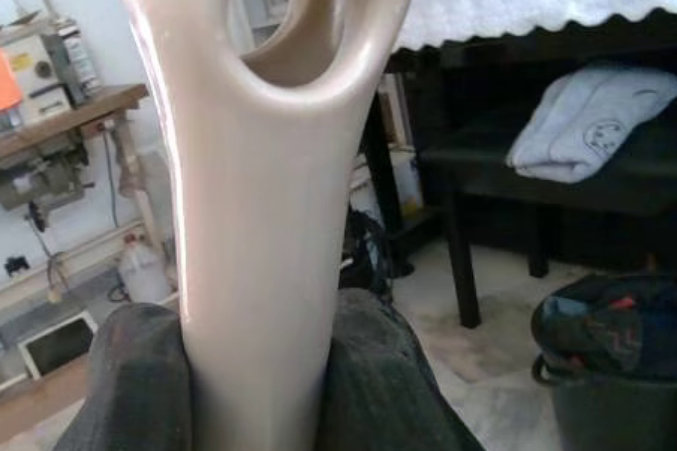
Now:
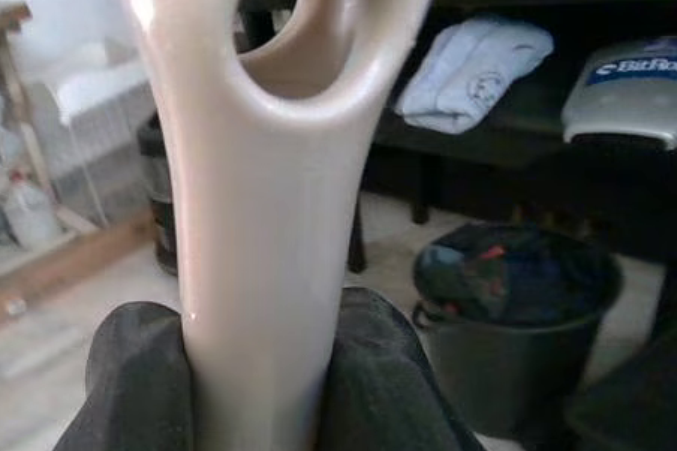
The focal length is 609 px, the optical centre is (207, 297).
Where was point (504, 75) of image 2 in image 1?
[624, 121]
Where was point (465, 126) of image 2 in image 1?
[583, 174]
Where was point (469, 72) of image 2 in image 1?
[585, 120]
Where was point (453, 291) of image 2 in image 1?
[578, 344]
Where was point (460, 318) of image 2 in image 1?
[587, 372]
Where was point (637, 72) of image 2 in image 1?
out of view
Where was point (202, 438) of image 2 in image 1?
on the gripper
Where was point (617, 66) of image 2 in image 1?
out of view
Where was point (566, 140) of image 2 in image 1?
out of view
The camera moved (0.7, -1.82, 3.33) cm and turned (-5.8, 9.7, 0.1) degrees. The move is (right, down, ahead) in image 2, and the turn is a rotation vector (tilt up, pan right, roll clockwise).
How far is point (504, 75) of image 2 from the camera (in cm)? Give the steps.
Same point in image 1: (624, 121)
Lens distortion: small
Without the rotation = (624, 121) rotated by (5.8, -9.7, -0.1) degrees = (497, 71)
Shift in x = 497 - 504 = -7 px, too small to triangulate
Estimated depth ≈ 95.8 cm
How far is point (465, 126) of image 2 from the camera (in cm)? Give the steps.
Same point in image 1: (583, 174)
Lens distortion: small
Without the rotation = (583, 174) rotated by (5.8, -9.7, -0.1) degrees = (460, 121)
Shift in x = 460 - 465 = -5 px, too small to triangulate
Estimated depth ≈ 95.8 cm
